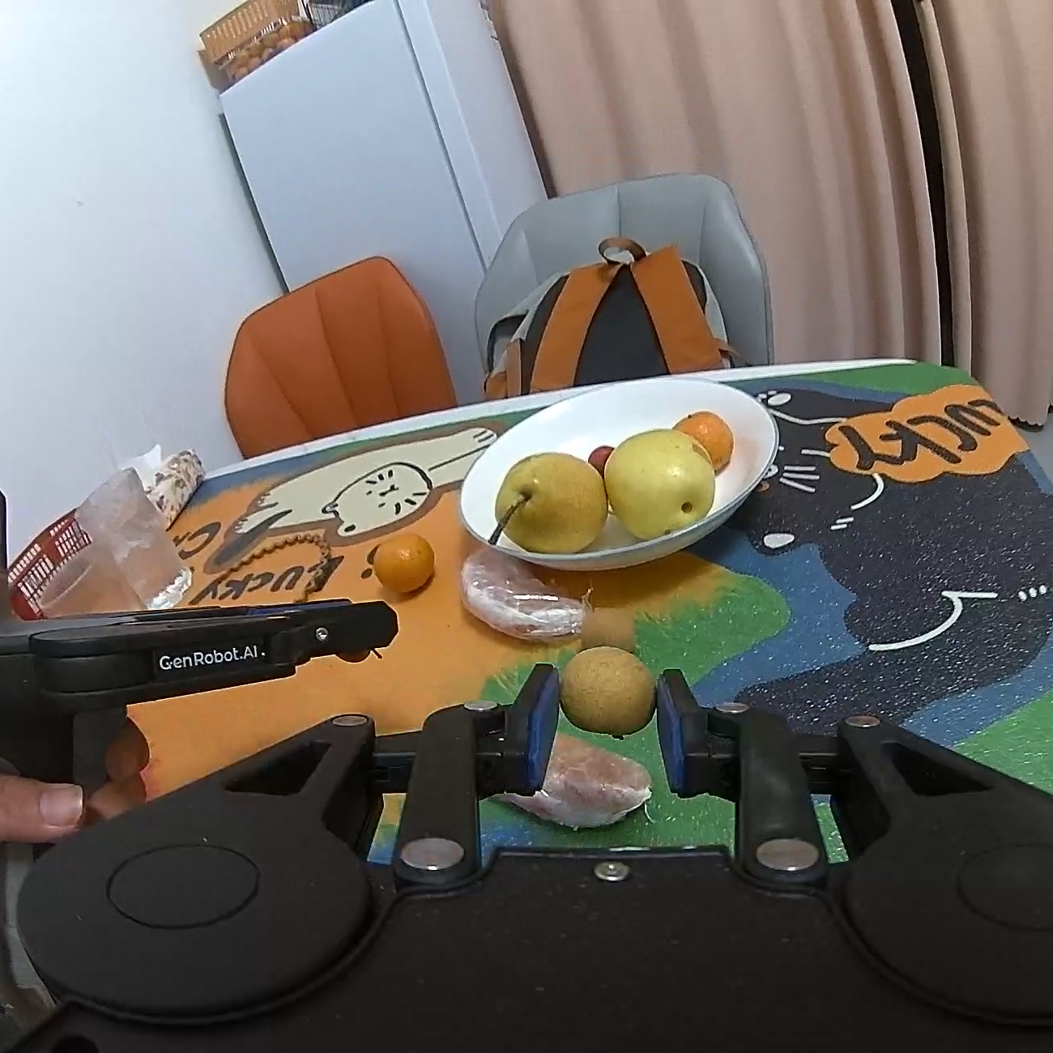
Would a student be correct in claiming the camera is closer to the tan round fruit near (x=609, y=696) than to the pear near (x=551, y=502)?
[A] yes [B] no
[A]
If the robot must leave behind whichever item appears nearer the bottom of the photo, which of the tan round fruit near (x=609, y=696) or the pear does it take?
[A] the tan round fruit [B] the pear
[B]
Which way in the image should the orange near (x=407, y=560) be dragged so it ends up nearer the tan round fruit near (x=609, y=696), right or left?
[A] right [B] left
[A]
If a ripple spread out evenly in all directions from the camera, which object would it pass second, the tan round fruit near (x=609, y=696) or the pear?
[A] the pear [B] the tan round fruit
[A]
